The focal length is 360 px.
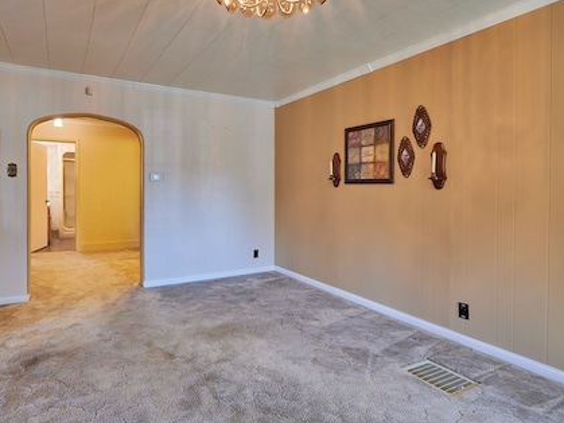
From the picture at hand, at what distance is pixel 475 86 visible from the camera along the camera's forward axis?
304cm

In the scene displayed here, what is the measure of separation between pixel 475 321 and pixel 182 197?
3.35m

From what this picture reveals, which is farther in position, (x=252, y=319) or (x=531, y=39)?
(x=252, y=319)

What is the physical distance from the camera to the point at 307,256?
4839 millimetres

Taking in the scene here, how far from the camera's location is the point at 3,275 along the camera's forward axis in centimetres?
347

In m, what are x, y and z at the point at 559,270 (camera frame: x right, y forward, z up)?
(1.77, 2.69, -0.37)

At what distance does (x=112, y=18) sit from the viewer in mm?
2504

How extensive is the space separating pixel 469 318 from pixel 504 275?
47 centimetres

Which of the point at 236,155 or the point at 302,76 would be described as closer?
the point at 302,76

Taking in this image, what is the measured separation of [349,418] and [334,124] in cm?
312

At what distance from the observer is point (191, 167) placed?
184 inches

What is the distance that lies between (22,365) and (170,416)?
4.18 ft

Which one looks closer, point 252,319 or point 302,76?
point 252,319

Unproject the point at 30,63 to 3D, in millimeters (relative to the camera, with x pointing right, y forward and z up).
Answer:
(-2658, 3347, 1561)

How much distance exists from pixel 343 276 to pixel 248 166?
2029mm

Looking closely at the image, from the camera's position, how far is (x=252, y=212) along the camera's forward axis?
5.25 m

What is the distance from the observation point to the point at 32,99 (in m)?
3.52

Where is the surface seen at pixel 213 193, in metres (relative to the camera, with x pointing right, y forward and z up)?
(-0.98, 4.88, 0.26)

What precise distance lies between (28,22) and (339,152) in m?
3.29

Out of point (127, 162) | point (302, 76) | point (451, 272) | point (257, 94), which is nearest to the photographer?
point (451, 272)

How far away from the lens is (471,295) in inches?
124

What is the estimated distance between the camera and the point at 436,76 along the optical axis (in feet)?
10.8

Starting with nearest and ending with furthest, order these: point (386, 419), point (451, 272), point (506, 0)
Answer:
point (386, 419)
point (506, 0)
point (451, 272)
